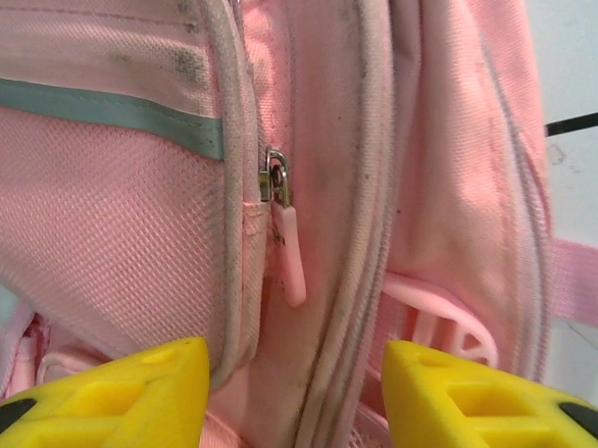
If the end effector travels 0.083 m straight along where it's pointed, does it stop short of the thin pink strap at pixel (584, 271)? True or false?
false
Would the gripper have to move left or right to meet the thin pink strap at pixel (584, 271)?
right
